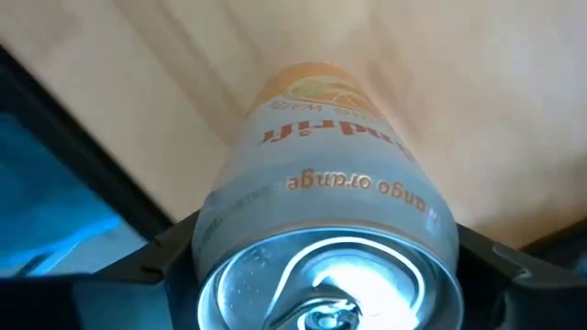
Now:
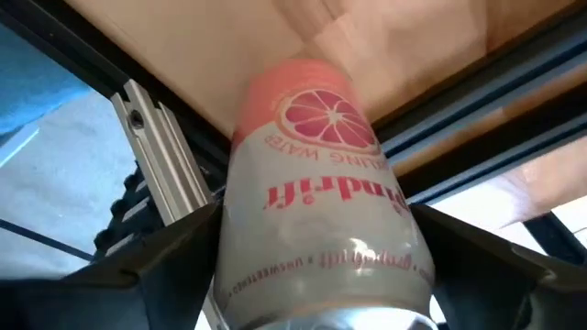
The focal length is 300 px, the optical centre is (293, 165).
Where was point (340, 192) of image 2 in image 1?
moved
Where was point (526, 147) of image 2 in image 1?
out of view
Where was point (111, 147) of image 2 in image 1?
hidden
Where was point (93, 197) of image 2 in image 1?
hidden
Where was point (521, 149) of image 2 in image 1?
out of view
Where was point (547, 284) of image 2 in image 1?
on the gripper
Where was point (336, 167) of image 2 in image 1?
moved
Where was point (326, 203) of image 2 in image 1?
moved
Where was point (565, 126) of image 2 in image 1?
out of view
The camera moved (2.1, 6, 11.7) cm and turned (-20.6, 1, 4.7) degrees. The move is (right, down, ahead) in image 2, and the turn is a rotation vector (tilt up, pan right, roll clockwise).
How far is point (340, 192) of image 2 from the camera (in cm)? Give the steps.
In image 1: it moved, so can't triangulate
Depth by eye ≈ 7.9 cm
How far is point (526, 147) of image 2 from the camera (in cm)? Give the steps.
In image 1: out of view, so can't triangulate
Depth by eye ≈ 17.7 cm
